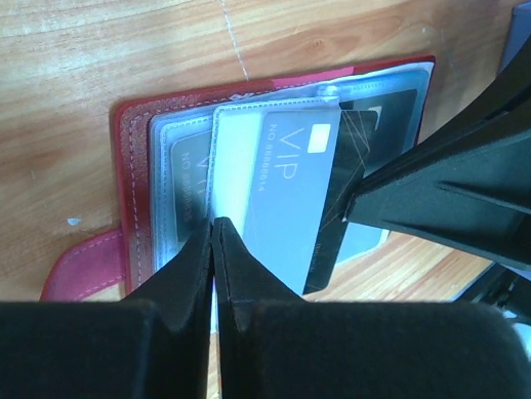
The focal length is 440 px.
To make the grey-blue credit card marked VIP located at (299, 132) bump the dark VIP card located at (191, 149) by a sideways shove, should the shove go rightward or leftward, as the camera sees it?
leftward
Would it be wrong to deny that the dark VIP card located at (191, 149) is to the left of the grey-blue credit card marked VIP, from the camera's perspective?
yes
